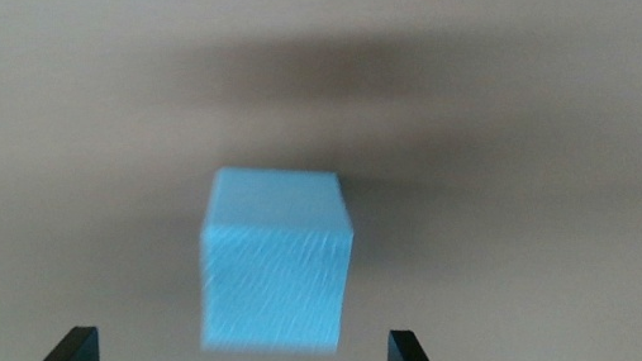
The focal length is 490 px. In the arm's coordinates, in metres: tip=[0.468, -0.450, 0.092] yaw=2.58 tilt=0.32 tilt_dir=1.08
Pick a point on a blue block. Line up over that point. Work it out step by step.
Blue block: at (275, 260)
Spot straight below the gripper: (248, 253)
Error right in the picture ≈ 0.011 m
Error up in the picture ≈ -0.004 m
Picture right, in the arm's axes = (cos(yaw), sin(yaw)) = (cos(2.58), sin(2.58)) = (-0.846, 0.533)
Picture up, in the arm's axes = (-sin(yaw), cos(yaw)) = (-0.533, -0.846)
Move = error right * picture right + error up * picture up = 0.011 * (-0.846, 0.533) + (-0.004) * (-0.533, -0.846) = (-0.007, 0.009) m
New position = tip + move = (0.468, -0.450) + (-0.007, 0.009) = (0.461, -0.441) m
Length of the move = sqrt((-0.007)^2 + 0.009^2) = 0.011 m
Lined up before the move (within 0.02 m)? 0.011 < 0.02, so yes
